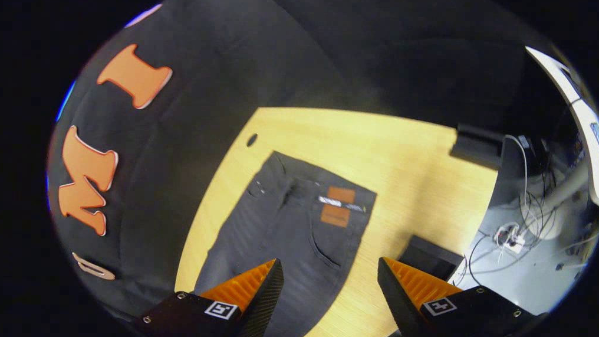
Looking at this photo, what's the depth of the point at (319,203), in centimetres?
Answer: I'd estimate 29.4 centimetres.
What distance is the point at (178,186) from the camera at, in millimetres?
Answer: I'd say 563 millimetres.
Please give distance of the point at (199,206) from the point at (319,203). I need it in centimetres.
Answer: Somewhere around 57.3 centimetres.
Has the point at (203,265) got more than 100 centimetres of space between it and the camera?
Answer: no
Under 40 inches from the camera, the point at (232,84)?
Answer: yes
